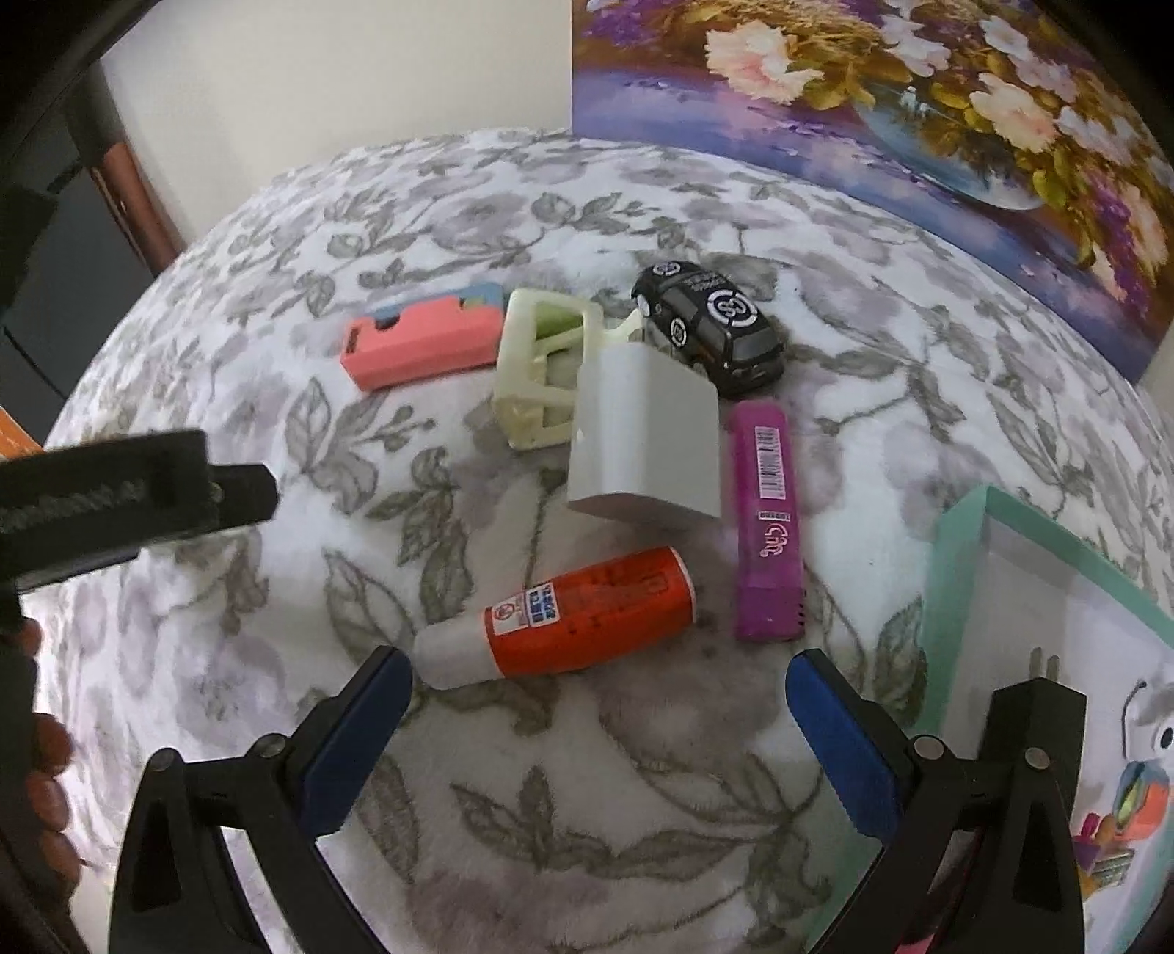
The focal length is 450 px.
1. With the camera turning rightward, would whatever is at the centre of the current view leave the shot later or earlier than the teal-rimmed box seen at (x=953, y=585)?
Earlier.
2. If you guide a person facing the camera toward the purple bar by clock directions, with 12 straight ahead, is it closer to 3 o'clock or 9 o'clock?
9 o'clock.
